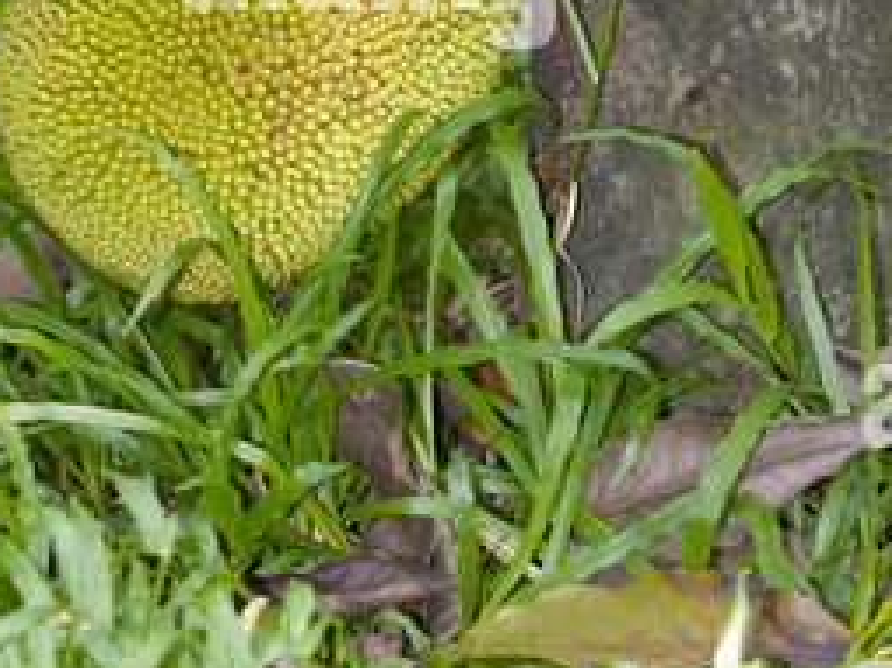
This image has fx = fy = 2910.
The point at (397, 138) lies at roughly 1.61 m from the camera.
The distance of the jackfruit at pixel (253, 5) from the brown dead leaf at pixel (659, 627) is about 0.40 m.
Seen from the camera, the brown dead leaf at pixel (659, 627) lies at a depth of 1.46 m.
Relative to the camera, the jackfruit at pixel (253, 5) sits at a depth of 1.61 m.
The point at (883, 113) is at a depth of 1.65 m.
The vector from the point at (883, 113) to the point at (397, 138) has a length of 0.28 m.
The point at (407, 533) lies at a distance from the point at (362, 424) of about 0.07 m.
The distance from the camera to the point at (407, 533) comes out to 1.59 m.
